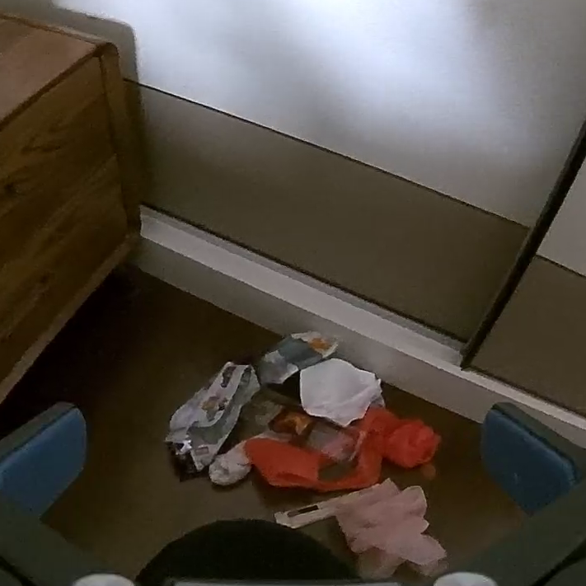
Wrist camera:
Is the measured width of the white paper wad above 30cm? No.
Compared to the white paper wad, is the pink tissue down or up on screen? Down.
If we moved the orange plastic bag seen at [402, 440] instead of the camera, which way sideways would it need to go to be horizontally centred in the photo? Left.
